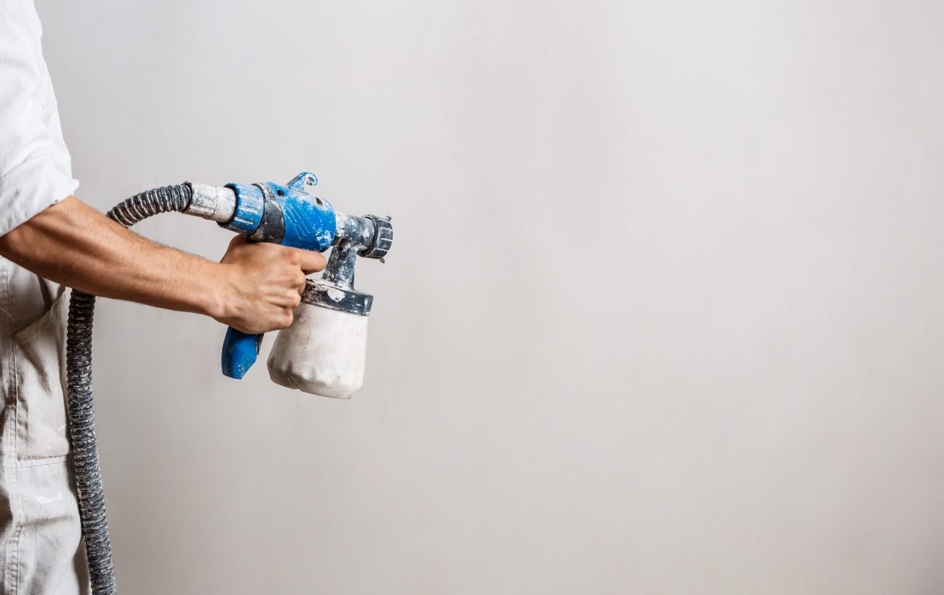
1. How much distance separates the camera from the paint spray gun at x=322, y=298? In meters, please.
0.956 meters
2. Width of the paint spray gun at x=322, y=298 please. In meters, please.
0.230 meters
